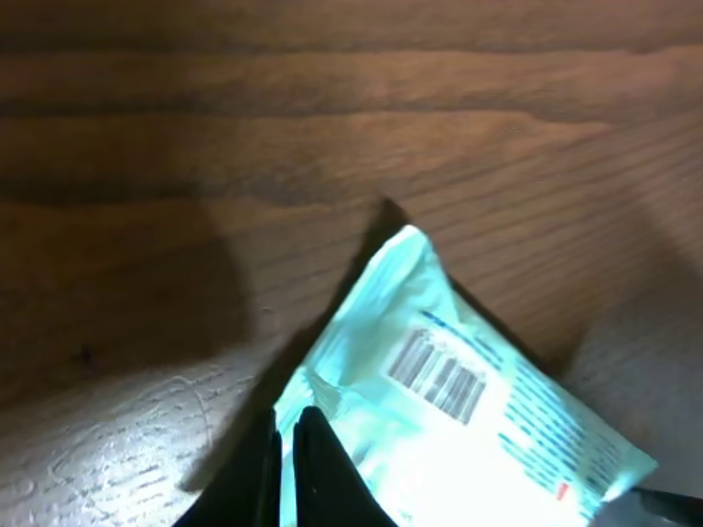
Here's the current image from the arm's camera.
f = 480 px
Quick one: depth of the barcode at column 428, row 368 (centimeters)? 11
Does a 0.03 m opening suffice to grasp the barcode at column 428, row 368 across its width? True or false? true
